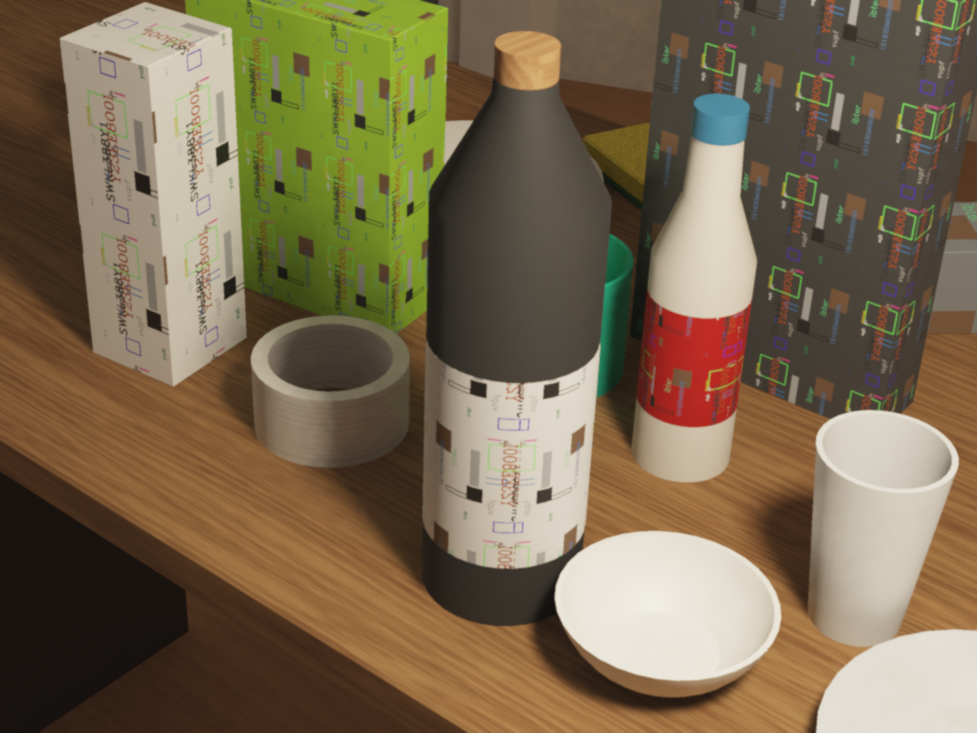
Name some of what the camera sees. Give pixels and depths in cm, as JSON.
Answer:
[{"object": "cup", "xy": [873, 521], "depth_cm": 85.3}, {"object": "bowl", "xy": [667, 612], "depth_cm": 91.9}]

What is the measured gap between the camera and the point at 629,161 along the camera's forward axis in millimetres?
1330

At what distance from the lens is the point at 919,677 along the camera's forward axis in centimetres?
87.2

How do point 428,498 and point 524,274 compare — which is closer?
point 524,274

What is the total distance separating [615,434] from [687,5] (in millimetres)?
264

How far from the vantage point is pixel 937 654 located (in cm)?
88.0

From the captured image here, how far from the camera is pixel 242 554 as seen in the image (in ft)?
3.128

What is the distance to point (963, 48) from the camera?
94.3 cm

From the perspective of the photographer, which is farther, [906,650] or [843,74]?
[843,74]

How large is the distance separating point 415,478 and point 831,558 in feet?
0.855

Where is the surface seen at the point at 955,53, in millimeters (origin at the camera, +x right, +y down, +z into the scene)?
(255, -171, 935)

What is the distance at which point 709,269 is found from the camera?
3.108 ft

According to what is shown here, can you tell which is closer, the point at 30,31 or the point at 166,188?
the point at 166,188

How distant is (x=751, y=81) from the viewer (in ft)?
3.330

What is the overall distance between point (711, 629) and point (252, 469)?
0.293 metres

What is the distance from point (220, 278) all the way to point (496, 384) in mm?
325

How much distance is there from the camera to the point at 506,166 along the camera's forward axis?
0.782 metres

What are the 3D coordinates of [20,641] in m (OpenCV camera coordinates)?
(-0.557, 0.328, 2.043)
